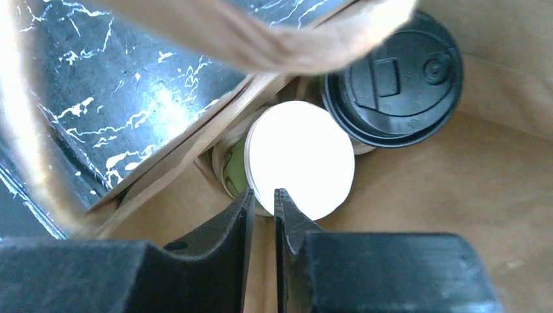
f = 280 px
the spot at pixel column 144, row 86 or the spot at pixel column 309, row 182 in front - The spot at pixel column 309, row 182.
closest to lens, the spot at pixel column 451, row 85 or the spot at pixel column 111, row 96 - The spot at pixel column 451, row 85.
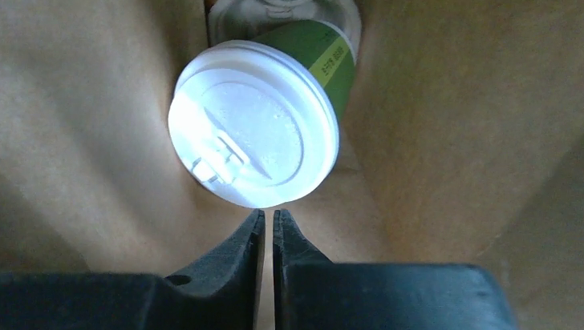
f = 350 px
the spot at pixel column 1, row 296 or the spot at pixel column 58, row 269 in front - The spot at pixel column 1, row 296.
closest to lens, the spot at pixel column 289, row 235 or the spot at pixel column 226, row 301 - The spot at pixel column 226, row 301.
